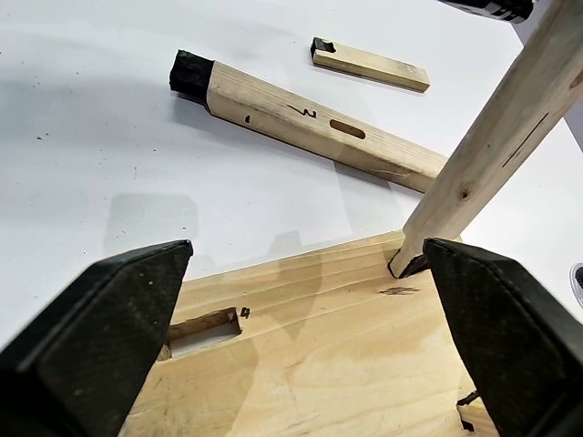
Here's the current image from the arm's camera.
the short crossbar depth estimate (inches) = 11.4
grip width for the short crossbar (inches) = 1.2
